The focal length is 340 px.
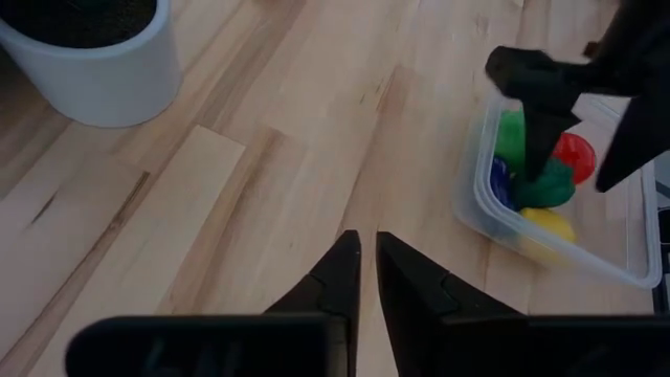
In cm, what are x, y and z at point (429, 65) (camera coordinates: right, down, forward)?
(10.0, -13.7, 36.5)

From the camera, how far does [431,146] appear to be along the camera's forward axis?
32.7 cm

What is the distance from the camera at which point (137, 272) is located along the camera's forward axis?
0.22 metres

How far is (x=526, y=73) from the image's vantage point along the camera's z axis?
212 mm

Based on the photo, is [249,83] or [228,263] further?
[249,83]

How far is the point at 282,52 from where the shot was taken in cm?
31.2

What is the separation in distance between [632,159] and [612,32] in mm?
102

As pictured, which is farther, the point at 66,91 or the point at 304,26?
the point at 304,26

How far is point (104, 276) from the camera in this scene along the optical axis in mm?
212

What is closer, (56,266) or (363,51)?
(56,266)

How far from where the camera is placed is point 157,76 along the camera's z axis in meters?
0.23

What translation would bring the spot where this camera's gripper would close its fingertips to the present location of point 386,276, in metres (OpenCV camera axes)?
(0.003, 0.003, -0.021)

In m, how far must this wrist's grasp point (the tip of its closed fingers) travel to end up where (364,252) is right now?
0.16

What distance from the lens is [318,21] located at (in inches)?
13.37

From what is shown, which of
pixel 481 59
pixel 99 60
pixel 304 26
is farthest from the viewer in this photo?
pixel 481 59

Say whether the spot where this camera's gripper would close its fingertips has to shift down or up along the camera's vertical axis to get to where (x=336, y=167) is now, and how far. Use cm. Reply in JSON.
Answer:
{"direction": "up", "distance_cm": 4.1}

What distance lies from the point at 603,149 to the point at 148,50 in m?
0.47

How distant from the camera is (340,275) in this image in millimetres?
74

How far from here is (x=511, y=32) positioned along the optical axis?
0.43 metres

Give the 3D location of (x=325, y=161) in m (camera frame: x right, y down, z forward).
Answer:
(-0.010, -0.026, 0.286)

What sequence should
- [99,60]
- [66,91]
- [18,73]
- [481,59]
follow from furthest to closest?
[481,59], [18,73], [66,91], [99,60]

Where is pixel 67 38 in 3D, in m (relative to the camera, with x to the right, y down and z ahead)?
(-0.147, -0.084, 0.183)

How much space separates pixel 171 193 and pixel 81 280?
0.07 m

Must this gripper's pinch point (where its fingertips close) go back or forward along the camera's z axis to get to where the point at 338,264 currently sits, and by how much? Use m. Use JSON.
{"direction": "back", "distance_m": 0.030}

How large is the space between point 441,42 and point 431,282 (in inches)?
14.93

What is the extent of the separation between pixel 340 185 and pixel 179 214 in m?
0.12

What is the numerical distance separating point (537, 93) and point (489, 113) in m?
0.06
